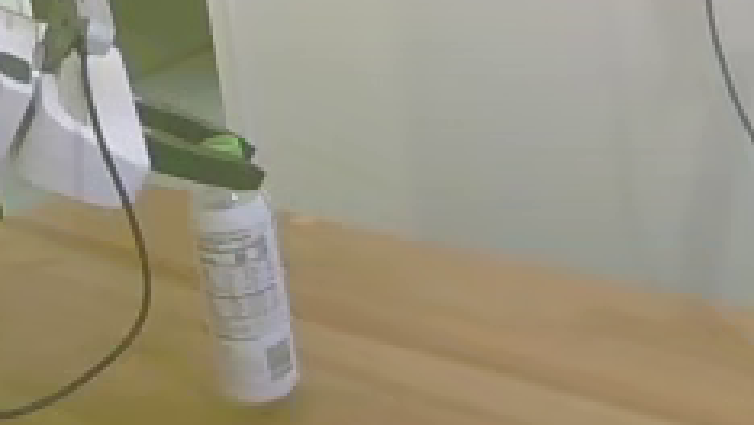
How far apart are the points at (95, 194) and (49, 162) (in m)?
0.034
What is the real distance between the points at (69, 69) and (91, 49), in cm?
5.0
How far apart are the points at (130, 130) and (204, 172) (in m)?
0.075
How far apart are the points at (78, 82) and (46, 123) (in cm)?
9.3
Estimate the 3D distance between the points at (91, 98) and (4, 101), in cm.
8.8
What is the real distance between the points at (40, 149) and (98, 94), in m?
0.089
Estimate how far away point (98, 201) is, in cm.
75.8
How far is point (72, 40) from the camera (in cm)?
90.2
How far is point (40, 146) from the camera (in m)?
0.746
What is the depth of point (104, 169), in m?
0.751
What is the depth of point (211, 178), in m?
0.854
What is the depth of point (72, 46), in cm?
89.0
